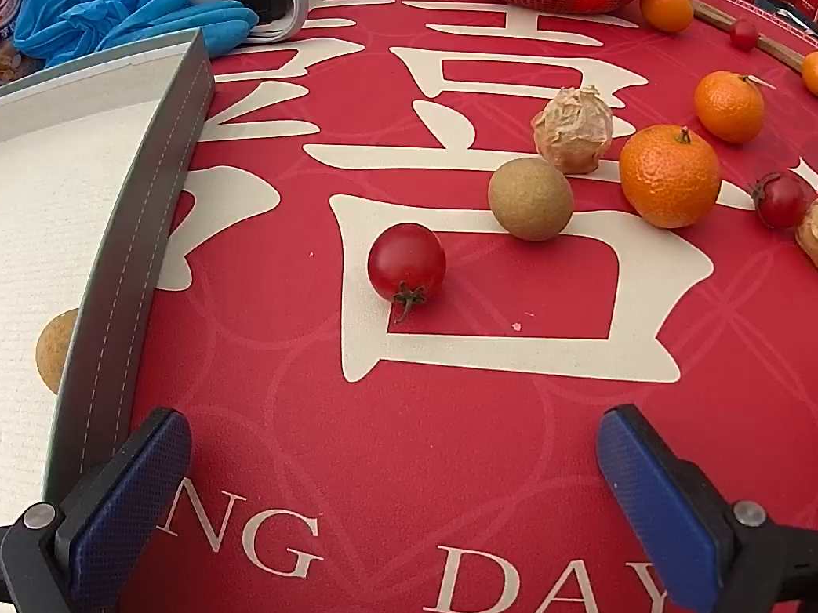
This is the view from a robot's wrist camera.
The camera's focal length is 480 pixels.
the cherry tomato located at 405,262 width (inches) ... 0.8
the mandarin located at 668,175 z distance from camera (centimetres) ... 13.0
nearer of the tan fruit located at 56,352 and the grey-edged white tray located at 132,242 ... tan fruit
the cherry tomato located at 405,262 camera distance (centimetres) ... 12.4
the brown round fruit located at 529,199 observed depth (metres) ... 0.133
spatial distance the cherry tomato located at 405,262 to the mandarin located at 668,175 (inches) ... 3.4
